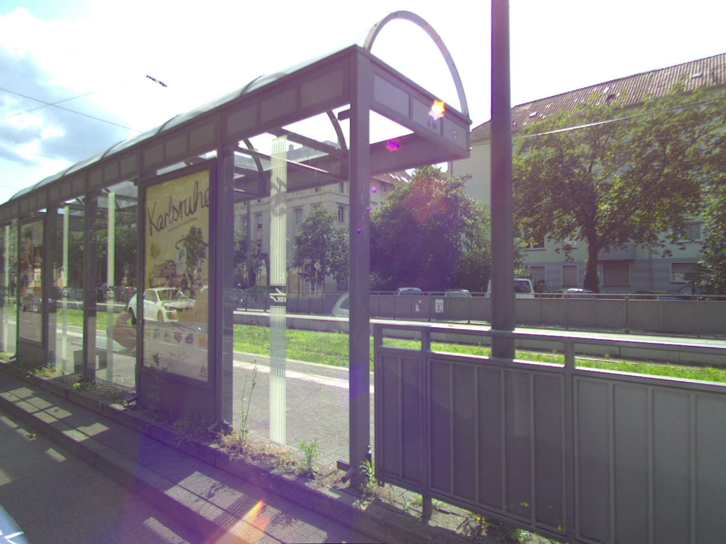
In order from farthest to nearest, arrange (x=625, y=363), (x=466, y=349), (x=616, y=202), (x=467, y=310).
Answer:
(x=616, y=202), (x=467, y=310), (x=466, y=349), (x=625, y=363)

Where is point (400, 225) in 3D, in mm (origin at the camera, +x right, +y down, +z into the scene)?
(2236, -2757, 27701)

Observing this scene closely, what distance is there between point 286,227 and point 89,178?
3419 mm

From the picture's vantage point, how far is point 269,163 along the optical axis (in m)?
3.11

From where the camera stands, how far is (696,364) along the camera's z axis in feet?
29.2

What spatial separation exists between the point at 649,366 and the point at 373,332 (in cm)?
720

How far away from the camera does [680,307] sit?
11.3 meters

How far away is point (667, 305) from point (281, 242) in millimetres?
11538

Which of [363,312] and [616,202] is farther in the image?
[616,202]

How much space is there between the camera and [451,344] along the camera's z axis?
11.1 m

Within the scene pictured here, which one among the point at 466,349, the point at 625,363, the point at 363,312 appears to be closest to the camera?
the point at 625,363

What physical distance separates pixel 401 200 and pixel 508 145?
26.6m

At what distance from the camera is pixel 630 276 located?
113 feet

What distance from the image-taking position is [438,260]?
1098 inches

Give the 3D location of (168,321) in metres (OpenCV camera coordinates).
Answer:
(-8.04, 2.00, 18.28)

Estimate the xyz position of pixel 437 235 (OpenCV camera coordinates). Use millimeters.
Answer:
(4370, -2095, 27251)

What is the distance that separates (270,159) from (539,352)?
29.4 ft

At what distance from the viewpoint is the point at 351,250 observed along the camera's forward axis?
8.74 feet

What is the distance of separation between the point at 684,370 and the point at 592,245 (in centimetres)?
3072

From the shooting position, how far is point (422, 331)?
498 inches

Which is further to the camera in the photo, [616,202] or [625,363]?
[616,202]

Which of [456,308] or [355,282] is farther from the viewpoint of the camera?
[456,308]

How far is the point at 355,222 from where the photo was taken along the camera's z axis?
2658 mm
